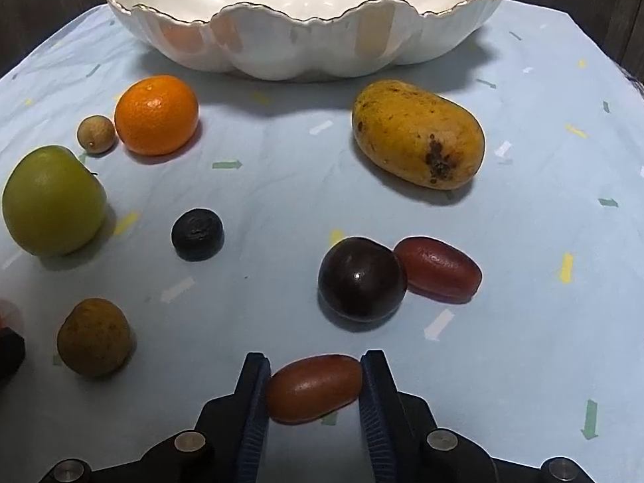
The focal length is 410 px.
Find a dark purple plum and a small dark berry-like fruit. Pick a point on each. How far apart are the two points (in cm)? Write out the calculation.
Dark purple plum: pixel (362, 279), depth ≈ 12.5 cm
Small dark berry-like fruit: pixel (196, 234), depth ≈ 15.2 cm
Difference across the image ≈ 6.2 cm
Depth difference = 15.2 − 12.5 = 2.7 cm
Total distance = √(difference across the image² + depth difference²) = √(6.2² + 2.7²) = 6.8 cm
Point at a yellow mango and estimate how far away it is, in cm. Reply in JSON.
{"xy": [417, 131], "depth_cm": 15.2}
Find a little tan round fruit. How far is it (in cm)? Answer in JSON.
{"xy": [97, 133], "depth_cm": 19.1}
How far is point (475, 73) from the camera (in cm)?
23.8
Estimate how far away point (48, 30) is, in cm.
40.0
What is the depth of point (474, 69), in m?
0.242
